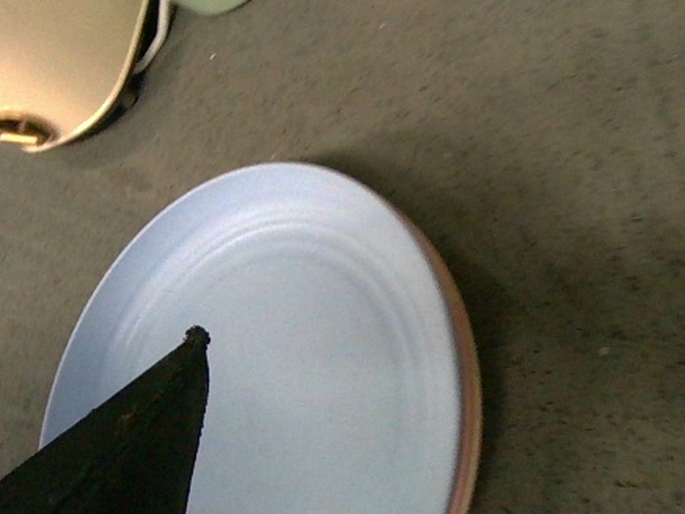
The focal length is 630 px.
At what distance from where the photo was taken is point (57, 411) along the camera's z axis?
0.320 metres

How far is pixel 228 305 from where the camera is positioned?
316mm

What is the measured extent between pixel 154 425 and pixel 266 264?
8.85 inches

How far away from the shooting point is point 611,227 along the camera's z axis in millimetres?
233

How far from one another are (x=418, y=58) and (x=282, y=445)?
20.3 cm

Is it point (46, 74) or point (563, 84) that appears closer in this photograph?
point (563, 84)

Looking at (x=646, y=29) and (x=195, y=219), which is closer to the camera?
(x=646, y=29)

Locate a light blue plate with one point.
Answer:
(283, 370)

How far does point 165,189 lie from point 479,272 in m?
0.233

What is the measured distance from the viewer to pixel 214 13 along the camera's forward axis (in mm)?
446

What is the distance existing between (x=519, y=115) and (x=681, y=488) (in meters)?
0.165

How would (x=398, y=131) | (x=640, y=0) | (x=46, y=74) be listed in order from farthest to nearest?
(x=46, y=74), (x=398, y=131), (x=640, y=0)

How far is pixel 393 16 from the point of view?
13.71 inches

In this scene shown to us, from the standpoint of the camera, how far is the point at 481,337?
253mm

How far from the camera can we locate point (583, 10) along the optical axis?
27.8cm

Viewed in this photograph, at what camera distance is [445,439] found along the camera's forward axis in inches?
8.47

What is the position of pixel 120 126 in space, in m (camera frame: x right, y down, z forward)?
(-0.162, -0.096, 0.471)

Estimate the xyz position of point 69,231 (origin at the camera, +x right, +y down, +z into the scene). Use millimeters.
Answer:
(-191, -18, 461)
